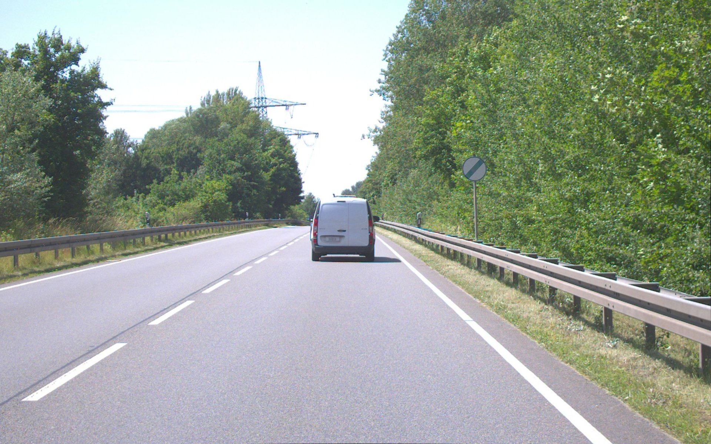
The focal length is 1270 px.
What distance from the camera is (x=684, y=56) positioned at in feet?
63.3

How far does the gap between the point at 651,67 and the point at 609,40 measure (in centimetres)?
283

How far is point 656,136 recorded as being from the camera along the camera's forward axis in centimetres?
2046

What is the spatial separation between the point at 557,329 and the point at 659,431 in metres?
6.67

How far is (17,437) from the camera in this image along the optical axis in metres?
8.19

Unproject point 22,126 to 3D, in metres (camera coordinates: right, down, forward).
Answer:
(-11.56, -3.16, 44.41)

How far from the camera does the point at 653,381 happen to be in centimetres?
1063

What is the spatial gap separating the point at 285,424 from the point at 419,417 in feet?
3.22

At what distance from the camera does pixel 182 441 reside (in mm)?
8139

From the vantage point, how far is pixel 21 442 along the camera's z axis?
8.05m

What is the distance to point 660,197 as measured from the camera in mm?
20195

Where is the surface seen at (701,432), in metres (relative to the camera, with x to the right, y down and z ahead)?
(2.28, 1.40, 8.31)

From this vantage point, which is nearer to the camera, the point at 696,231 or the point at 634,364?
the point at 634,364

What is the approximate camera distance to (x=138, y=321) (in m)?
16.2

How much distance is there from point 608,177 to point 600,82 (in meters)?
2.61

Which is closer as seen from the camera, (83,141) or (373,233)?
(373,233)

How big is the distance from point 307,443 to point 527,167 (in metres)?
26.0

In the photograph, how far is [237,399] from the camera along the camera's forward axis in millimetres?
9802

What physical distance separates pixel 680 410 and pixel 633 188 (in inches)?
438

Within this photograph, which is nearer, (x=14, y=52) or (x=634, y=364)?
(x=634, y=364)

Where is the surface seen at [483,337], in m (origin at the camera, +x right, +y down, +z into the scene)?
(1.52, 1.39, 14.78)

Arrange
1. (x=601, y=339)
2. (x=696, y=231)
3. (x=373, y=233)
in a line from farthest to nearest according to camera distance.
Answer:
(x=373, y=233)
(x=696, y=231)
(x=601, y=339)

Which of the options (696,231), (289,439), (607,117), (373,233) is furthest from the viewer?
(373,233)
